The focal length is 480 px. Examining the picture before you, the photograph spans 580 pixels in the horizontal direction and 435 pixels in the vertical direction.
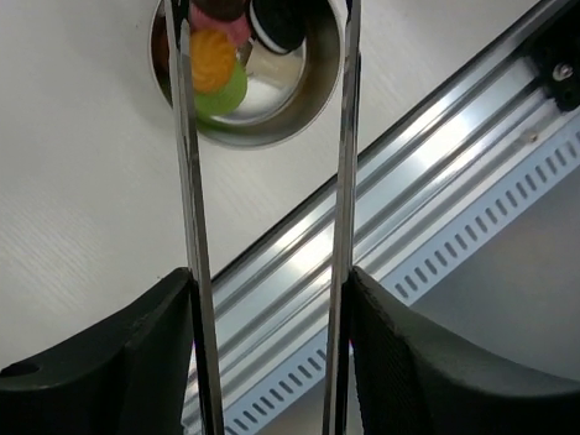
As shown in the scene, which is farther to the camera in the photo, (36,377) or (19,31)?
(19,31)

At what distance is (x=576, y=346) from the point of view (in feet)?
1.592

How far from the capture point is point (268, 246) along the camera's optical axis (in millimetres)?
390

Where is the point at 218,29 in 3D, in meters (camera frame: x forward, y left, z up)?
(0.309, 0.046, 0.122)

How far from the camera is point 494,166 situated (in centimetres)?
40.7

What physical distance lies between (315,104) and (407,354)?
0.246 metres

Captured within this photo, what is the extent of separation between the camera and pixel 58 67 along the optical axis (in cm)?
32.0

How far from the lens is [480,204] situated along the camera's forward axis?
0.415 metres

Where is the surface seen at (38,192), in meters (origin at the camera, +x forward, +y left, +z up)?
(0.341, 0.183, 0.019)

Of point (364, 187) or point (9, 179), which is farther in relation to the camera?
point (364, 187)

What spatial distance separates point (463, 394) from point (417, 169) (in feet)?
1.156

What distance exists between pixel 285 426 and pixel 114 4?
38.0 centimetres

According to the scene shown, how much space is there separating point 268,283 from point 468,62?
0.235m

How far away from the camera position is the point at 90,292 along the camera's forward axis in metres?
0.371

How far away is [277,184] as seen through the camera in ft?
1.234

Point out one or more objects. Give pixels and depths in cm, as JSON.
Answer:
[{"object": "lunch box", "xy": [318, 73], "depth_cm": 32.6}]

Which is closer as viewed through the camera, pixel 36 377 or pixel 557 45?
pixel 36 377

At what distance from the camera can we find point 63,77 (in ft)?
1.057
